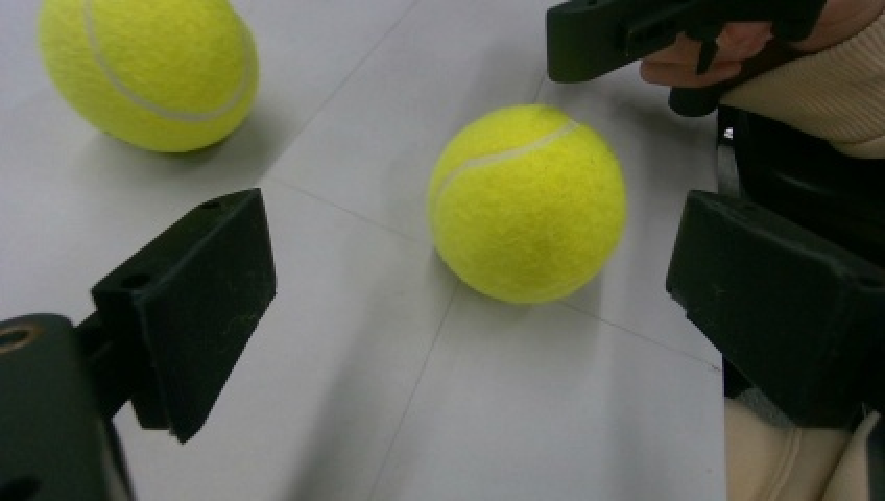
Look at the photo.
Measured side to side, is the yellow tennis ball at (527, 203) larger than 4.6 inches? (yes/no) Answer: No.
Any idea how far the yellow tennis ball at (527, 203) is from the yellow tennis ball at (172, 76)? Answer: About 4.7 inches.
